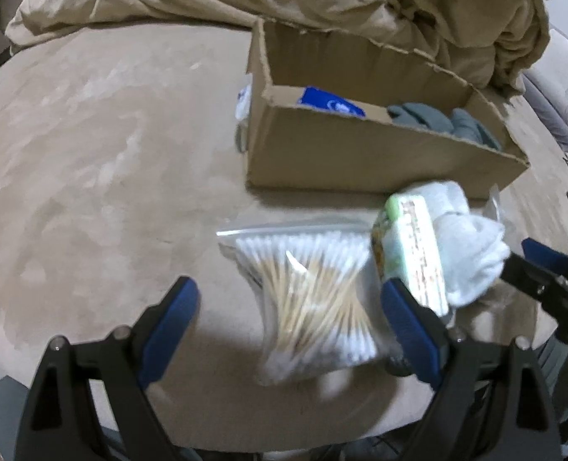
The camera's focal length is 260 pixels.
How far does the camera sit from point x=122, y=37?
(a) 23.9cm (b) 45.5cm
a

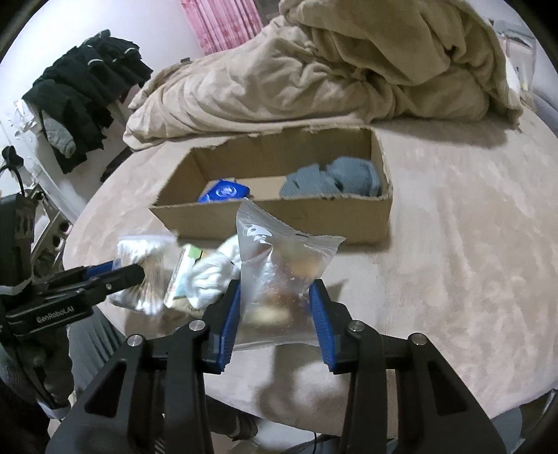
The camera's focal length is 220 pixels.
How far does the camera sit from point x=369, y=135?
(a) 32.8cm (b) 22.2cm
b

